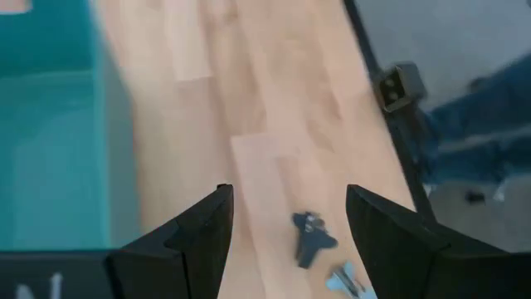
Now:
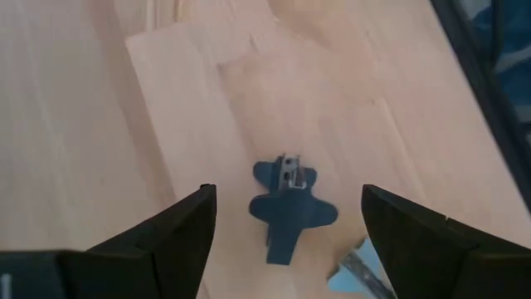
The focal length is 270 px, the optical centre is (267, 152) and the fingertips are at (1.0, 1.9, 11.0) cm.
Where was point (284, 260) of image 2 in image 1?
[306, 266]
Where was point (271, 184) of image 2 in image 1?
[302, 226]
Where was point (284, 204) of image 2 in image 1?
[308, 236]
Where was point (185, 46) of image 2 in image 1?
[262, 146]
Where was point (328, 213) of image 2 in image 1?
[334, 243]
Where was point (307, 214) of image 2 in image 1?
[320, 242]
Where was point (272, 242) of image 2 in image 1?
[302, 255]
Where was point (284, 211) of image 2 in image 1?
[308, 240]
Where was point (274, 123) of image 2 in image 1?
[305, 193]
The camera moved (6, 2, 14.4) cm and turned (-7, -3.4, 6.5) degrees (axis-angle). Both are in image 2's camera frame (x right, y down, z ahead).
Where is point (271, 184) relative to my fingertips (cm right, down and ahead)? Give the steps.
In image 1: (302, 226)
Lens distortion: small
With the camera's turn undone = (302, 226) rotated by (7, 3.4, -6.5) degrees = (324, 187)
Shift in x = 324 - 271 = 53 px
Pixels from centre = 324 - 267 = 57 px
Depth = (focal length · move right - pixels from centre · move ahead) / shift = (270 · 6 - 57 · 14.4) / 53 = (1620 - 820.8) / 53 = 799.2 / 53 = 15.1 cm
Right of the camera = (x - centre x) · depth / focal length = (271 - 267) · 15.1 / 270 = 0.2 cm
Down from the camera = (y - centre y) · depth / focal length = (184 - 152) · 15.1 / 270 = 1.8 cm
From the fingertips = (right, down, depth) - fingertips = (0.2, 1.8, 15.1) - (1.0, 1.9, 11.0) = (-0.8, -0.1, 4.1) cm
Is that point where the fingertips would close? no
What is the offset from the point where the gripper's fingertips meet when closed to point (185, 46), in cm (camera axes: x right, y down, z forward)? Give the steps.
In image 1: (262, 146)
Lens distortion: small
With the camera's turn undone = (262, 146) rotated by (7, 3.4, -6.5) degrees = (276, 112)
Shift in x = 276 - 185 = 91 px
Pixels from centre = 276 - 267 = 9 px
Depth = (focal length · move right - pixels from centre · move ahead) / shift = (270 · 6 - 9 · 14.4) / 91 = (1620 - 129.6) / 91 = 1490.4 / 91 = 16.4 cm
Right of the camera = (x - centre x) · depth / focal length = (185 - 267) · 16.4 / 270 = -5.0 cm
Down from the camera = (y - centre y) · depth / focal length = (46 - 152) · 16.4 / 270 = -6.4 cm
From the fingertips = (right, down, depth) - fingertips = (-5.0, -6.4, 16.4) - (1.0, 1.9, 11.0) = (-6.0, -8.3, 5.4) cm
Is that point where the fingertips would close? no
